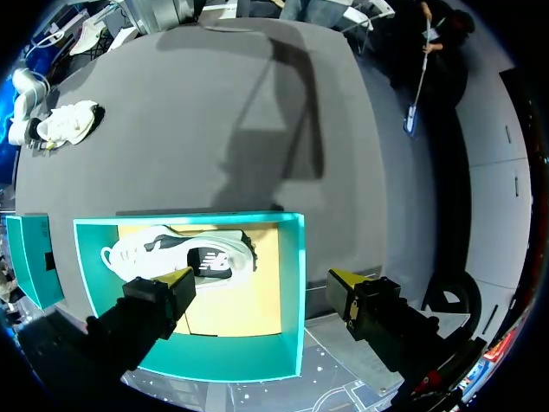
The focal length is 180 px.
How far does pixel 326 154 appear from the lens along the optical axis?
0.376 meters

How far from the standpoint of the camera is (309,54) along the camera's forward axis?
374 millimetres

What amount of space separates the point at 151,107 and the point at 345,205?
503 millimetres

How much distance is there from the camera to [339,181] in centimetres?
38.0

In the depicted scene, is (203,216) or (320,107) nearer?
(203,216)

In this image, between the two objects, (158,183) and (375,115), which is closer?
(158,183)

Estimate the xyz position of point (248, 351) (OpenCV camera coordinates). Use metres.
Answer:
(-0.051, 0.298, 0.284)

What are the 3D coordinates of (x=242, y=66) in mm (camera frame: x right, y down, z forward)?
(-76, -339, 345)

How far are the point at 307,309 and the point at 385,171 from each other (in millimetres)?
389

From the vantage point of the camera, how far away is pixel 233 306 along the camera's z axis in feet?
1.101

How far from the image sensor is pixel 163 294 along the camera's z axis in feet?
0.212

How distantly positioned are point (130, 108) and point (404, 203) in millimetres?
768

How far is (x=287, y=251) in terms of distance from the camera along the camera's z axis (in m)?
0.290

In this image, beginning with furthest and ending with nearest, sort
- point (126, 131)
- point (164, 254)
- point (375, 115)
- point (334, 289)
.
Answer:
point (375, 115) > point (126, 131) > point (164, 254) > point (334, 289)

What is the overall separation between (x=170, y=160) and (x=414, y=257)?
2.302ft

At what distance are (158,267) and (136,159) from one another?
0.244 metres

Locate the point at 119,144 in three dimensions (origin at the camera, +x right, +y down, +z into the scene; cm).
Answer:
(-36.5, -14.7, 29.7)

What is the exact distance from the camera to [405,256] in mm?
421

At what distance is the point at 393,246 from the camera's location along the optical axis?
0.411m

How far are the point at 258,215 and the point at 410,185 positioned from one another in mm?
474

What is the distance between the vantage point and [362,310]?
64mm

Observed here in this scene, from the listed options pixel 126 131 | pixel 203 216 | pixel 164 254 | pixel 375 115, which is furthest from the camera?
pixel 375 115
